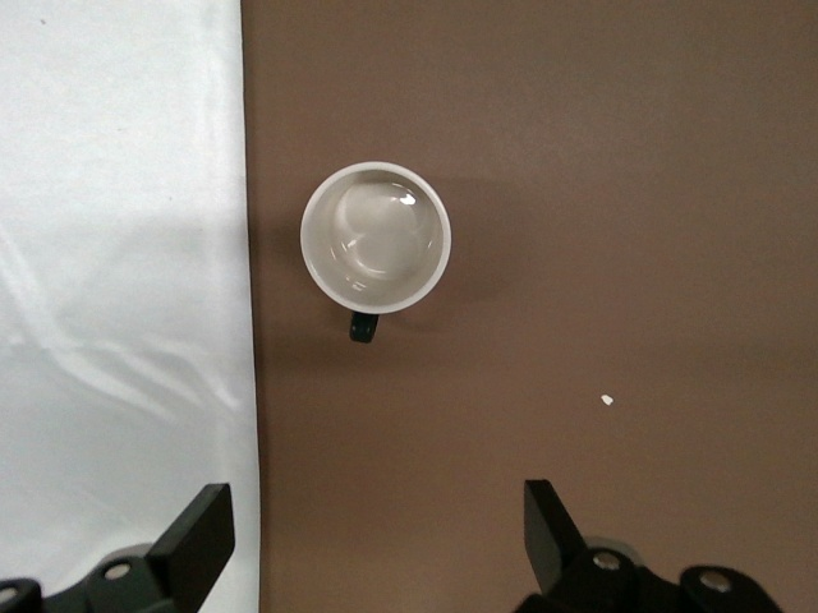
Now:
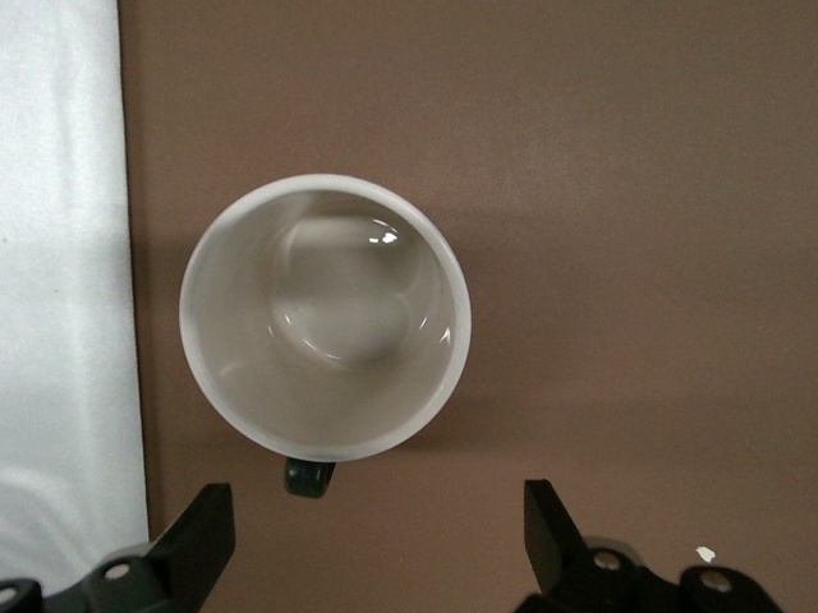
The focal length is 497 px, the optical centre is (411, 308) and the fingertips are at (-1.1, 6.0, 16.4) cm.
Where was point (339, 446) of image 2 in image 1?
[379, 306]
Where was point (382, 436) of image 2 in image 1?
[402, 300]
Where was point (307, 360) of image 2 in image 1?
[357, 273]
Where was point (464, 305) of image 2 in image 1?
[447, 237]
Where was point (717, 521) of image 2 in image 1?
[614, 380]
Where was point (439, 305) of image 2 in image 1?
[436, 238]
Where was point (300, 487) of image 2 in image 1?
[357, 335]
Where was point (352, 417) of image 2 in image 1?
[385, 297]
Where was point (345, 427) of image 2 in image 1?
[382, 299]
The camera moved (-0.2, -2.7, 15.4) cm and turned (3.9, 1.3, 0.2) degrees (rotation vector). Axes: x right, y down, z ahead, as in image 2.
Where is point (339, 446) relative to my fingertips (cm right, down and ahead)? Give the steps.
In image 1: (379, 306)
Lens distortion: small
Without the rotation = (379, 306) rotated by (-3.9, -1.3, -0.2) degrees = (368, 340)
Disparity in y = 340 - 446 = -106 px
Pixels from centre = 340 - 308 = 32 px
Depth = (focal length × move down - pixels from centre × move ahead) / disparity = (497 × (-2.7) - 32 × 15.4) / (-106) = (-1341.9 - 492.8) / (-106) = -1834.7 / (-106) = 17.3 cm
Right of the camera = (x - centre x) × depth / focal length = (339 - 411) × 17.3 / 497 = -2.5 cm
Down from the camera = (y - centre y) × depth / focal length = (446 - 308) × 17.3 / 497 = 4.8 cm
Offset = (right, down, depth) - fingertips = (-2.5, 4.8, 17.3) - (-1.1, 6.0, 16.4) = (-1.4, -1.2, 0.9) cm
Is that point where the fingertips would close? maybe
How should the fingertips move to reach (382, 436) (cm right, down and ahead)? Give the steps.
In image 1: (402, 300)
Lens distortion: small
Without the rotation = (402, 300) rotated by (-3.9, -1.3, -0.2) degrees = (391, 334)
Disparity in y = 334 - 436 = -102 px
Pixels from centre = 334 - 308 = 26 px
Depth = (focal length × move down - pixels from centre × move ahead) / disparity = (497 × (-2.7) - 26 × 15.4) / (-102) = (-1341.9 - 400.4) / (-102) = -1742.3 / (-102) = 17.1 cm
Right of the camera = (x - centre x) × depth / focal length = (382 - 411) × 17.1 / 497 = -1.0 cm
Down from the camera = (y - centre y) × depth / focal length = (436 - 308) × 17.1 / 497 = 4.4 cm
Offset = (right, down, depth) - fingertips = (-1.0, 4.4, 17.1) - (-1.1, 6.0, 16.4) = (0.1, -1.6, 0.7) cm
Is that point where the fingertips would close? maybe
